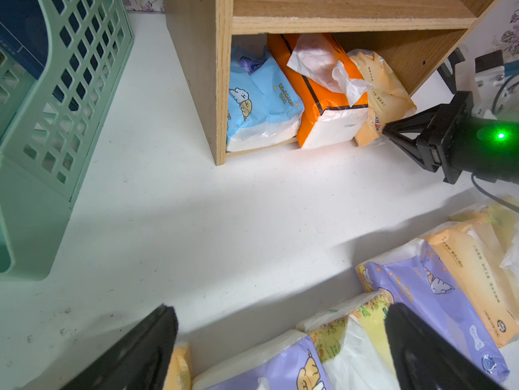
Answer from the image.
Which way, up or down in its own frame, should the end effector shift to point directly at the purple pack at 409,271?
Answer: Down.
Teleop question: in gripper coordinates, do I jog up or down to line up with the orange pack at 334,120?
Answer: Up.
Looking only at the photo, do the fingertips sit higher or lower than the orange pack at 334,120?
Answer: Lower.
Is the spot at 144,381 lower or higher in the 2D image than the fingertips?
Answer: Lower.
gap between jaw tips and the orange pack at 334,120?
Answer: About 225 mm.
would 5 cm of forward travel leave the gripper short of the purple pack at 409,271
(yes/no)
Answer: Yes.
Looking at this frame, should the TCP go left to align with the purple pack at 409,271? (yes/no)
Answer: No.
